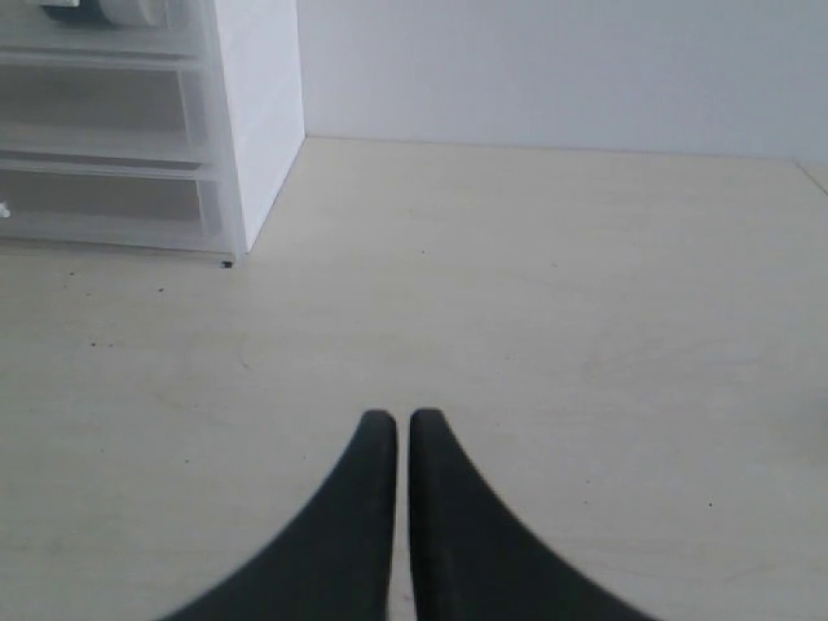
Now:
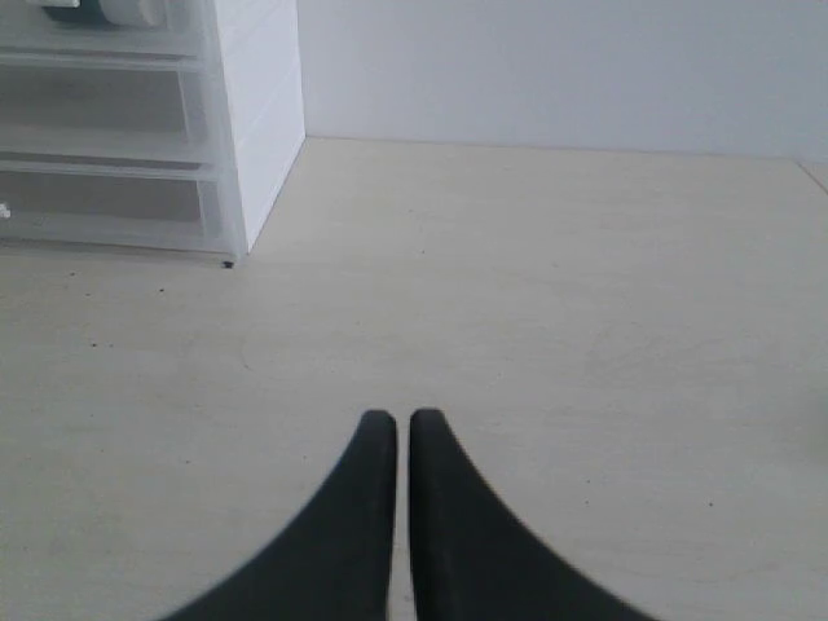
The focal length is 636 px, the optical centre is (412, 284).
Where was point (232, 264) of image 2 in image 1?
[231, 264]
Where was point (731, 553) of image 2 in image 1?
[730, 552]
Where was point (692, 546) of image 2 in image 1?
[691, 546]
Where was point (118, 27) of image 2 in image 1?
[118, 27]
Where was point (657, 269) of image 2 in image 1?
[656, 269]
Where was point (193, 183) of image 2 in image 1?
[192, 182]
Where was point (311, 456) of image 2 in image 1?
[310, 455]
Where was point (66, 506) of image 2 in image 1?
[66, 506]
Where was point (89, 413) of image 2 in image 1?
[89, 412]
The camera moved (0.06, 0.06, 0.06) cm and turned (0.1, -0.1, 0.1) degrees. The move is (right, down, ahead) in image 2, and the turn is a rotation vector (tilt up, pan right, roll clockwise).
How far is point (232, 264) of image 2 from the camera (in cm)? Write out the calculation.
Match in image 1: (231, 264)
Lens distortion: small
With the camera's turn undone = (231, 264) rotated by (-0.1, 0.1, -0.1) degrees = (232, 265)
Disparity in y = 265 - 264 = 1 px, too small to triangulate
Estimated depth ≈ 47.9 cm
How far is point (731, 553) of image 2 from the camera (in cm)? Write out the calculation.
Match in image 1: (730, 552)
Lens distortion: small
With the camera's turn undone = (730, 552) rotated by (-0.1, 0.1, -0.1) degrees = (732, 553)
Disparity in x = 732 - 731 = 1 px, too small to triangulate
Estimated depth ≈ 29.7 cm
